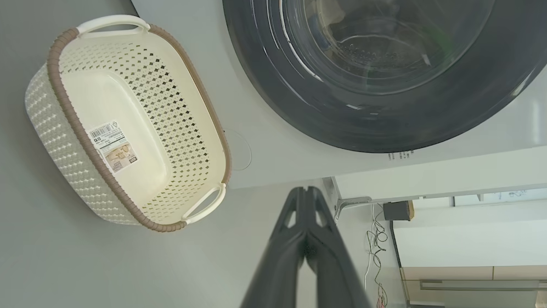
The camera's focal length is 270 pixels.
**Question:** Let's figure out how wide the basket seen at (x=172, y=107) is. I need it in inches. Number only.
**Answer:** 9.4

**Question:** distance camera the door seen at (x=529, y=74)
I need it in inches. Number only.
**Answer:** 13.9

**Question:** Give an estimate of the distance between the door seen at (x=529, y=74) and the basket seen at (x=172, y=107). I need it in inches. Number only.
**Answer:** 22.5

